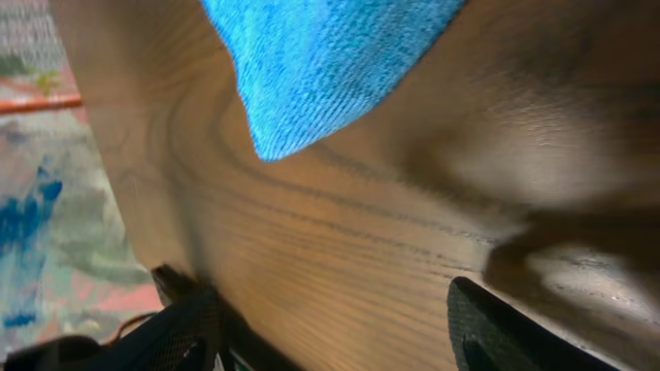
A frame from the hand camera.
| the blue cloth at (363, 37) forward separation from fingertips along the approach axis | 0.030 m |
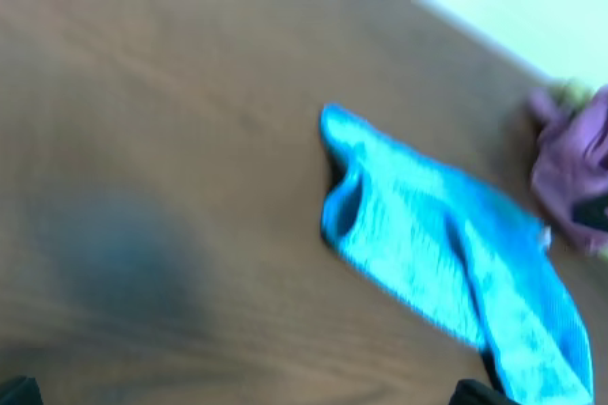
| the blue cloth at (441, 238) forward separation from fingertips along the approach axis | 0.256 m |
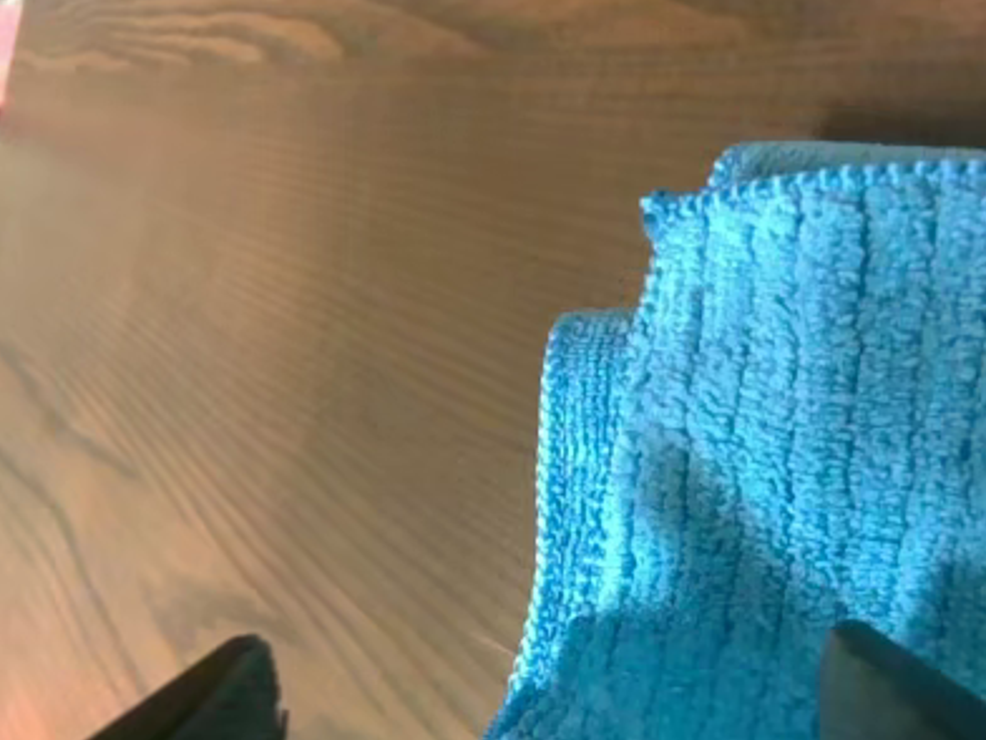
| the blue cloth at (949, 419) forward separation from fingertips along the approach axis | 0.024 m |
